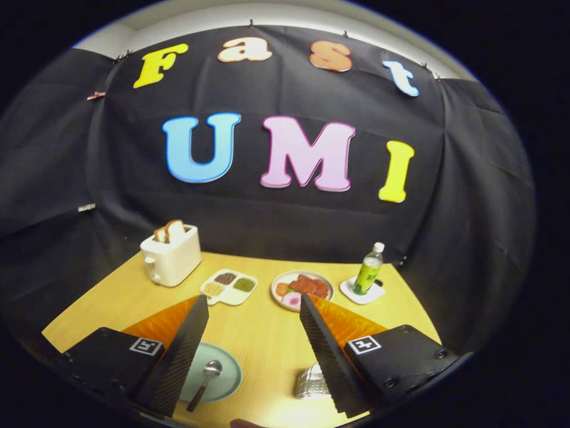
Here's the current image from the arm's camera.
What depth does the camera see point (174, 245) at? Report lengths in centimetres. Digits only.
51.8
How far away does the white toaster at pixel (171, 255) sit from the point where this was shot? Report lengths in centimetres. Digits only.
49.4
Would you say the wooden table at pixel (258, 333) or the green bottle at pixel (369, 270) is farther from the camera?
green bottle
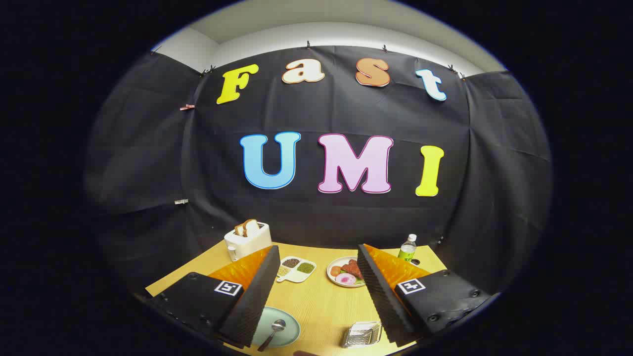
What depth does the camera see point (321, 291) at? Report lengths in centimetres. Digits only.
44.6
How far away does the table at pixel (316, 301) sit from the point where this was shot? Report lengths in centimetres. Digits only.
39.4
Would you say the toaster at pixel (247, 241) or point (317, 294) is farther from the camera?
toaster at pixel (247, 241)
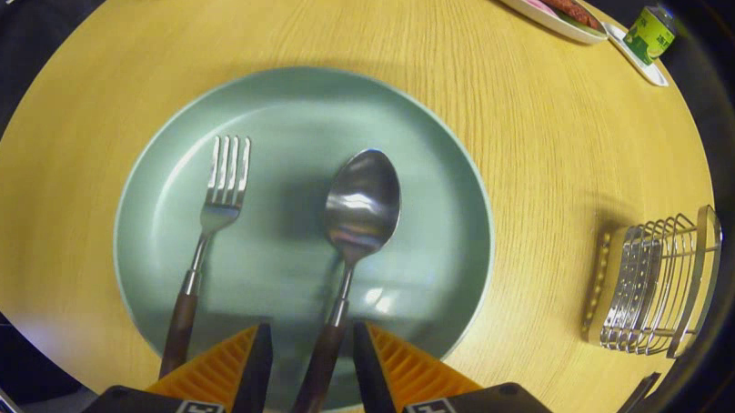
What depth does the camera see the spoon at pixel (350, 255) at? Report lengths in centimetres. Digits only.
14.1
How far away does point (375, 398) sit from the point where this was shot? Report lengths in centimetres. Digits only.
8.4
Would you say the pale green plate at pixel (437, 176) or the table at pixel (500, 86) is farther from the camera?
table
